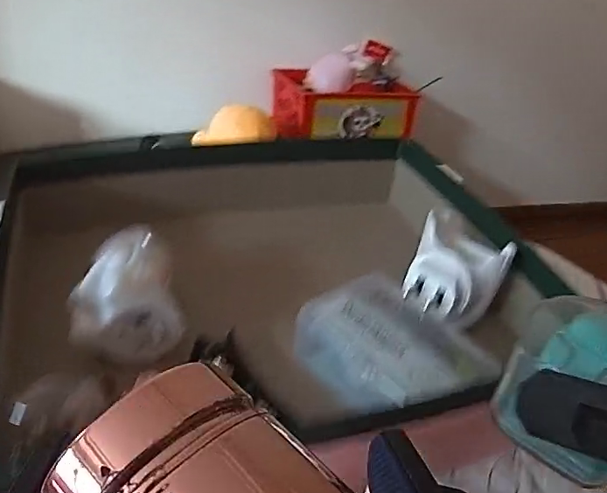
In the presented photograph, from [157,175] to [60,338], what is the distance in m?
0.139

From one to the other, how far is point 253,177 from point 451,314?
0.571 ft

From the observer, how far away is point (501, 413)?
0.485 ft

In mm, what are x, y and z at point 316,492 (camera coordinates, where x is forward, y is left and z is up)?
(82, -3, -40)

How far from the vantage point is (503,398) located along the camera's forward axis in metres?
0.149

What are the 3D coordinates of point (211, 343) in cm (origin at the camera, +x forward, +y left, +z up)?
(26.2, 4.6, -4.8)

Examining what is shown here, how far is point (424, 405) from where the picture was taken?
18.6 centimetres

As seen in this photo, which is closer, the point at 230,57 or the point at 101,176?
the point at 101,176

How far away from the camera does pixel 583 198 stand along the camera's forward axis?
2.176m

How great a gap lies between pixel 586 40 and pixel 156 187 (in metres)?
1.954

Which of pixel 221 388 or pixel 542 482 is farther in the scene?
pixel 542 482

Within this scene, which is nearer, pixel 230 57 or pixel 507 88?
pixel 230 57

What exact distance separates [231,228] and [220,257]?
0.036m

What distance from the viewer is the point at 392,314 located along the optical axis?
10.19 inches

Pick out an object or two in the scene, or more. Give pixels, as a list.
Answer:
- teal brush case [583,371]

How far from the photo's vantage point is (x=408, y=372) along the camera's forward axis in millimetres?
227

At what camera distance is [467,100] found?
5.461 ft

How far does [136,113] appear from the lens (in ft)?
4.238
